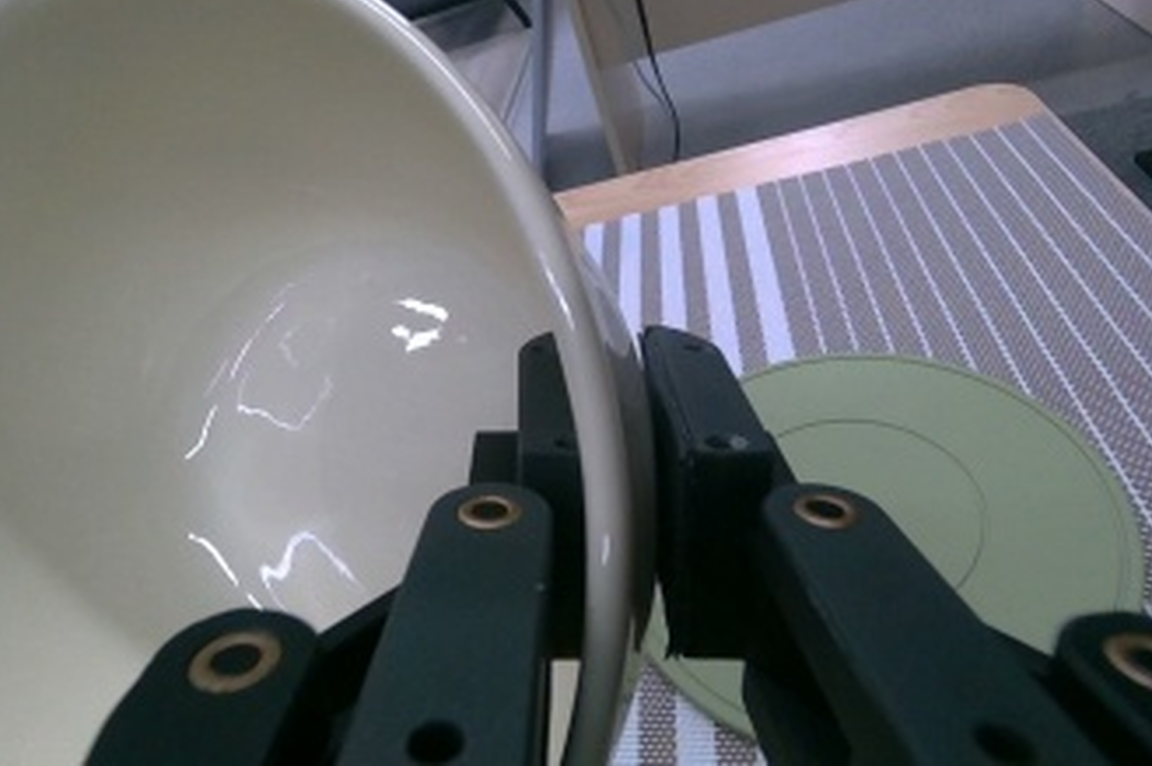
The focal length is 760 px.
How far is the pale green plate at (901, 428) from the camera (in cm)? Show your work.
True size ≈ 13.4 cm
Edges: (813, 360), (1140, 608)
Size in the image = sqrt((1140 - 813)^2 + (608 - 360)^2) = 410 px
Depth = focal length * true size / size in the image = 760 * 13.4 / 410 = 24.8 cm
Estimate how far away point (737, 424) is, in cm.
8.0
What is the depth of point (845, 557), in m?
0.06
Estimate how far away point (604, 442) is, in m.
0.08
